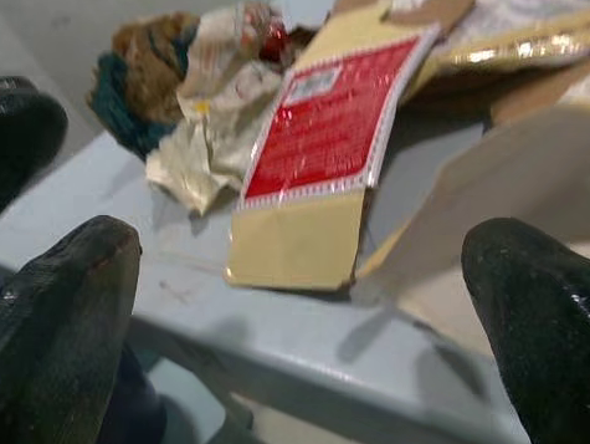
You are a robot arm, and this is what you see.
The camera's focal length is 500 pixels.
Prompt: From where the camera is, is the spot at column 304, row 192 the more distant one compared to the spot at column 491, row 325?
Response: yep

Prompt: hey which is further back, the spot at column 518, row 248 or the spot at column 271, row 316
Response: the spot at column 271, row 316

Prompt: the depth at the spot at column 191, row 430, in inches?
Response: about 33.3 inches

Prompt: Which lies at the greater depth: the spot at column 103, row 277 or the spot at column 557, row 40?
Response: the spot at column 557, row 40

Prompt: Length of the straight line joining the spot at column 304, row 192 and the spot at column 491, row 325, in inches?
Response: about 4.3 inches

